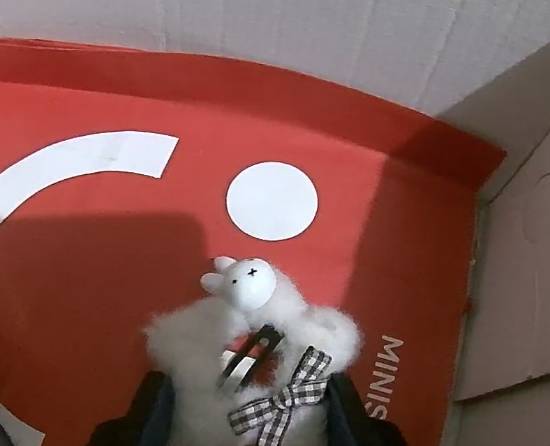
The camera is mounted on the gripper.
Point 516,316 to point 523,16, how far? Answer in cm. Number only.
9
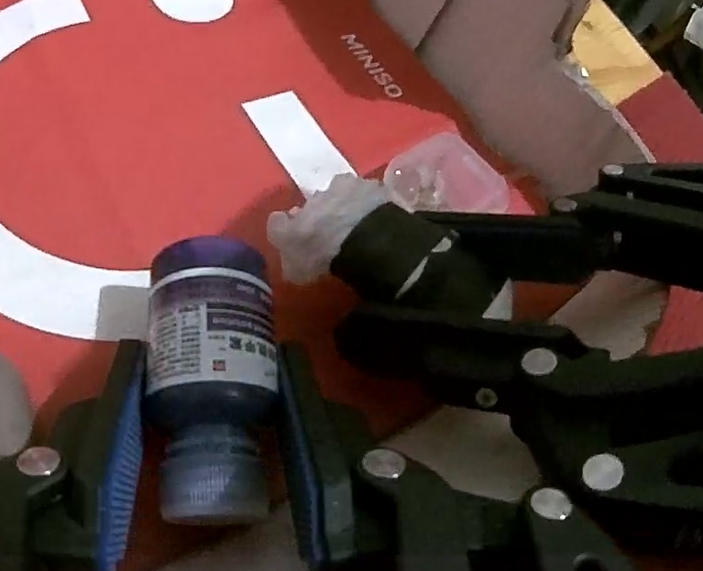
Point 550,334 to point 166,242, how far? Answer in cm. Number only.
10
